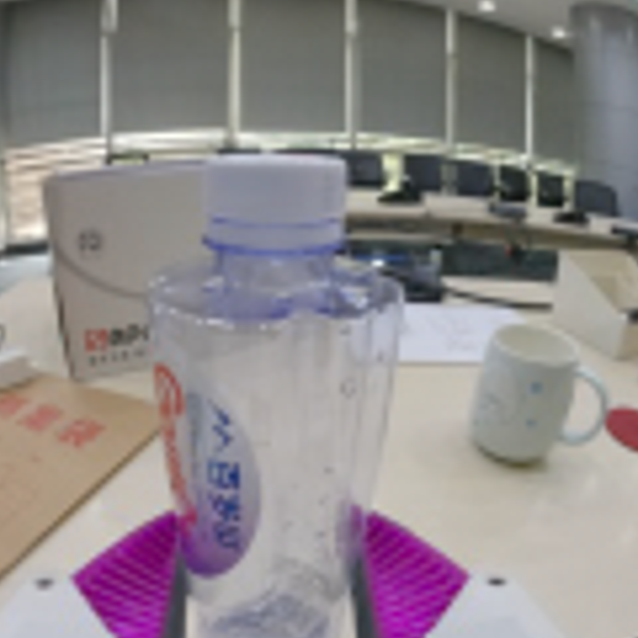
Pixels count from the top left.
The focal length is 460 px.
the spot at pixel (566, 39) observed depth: 4.996 meters
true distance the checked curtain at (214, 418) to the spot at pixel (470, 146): Checked curtain not visible
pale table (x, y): (555, 529)
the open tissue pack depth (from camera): Not visible
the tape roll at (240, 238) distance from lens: Not in this picture
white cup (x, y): (529, 396)
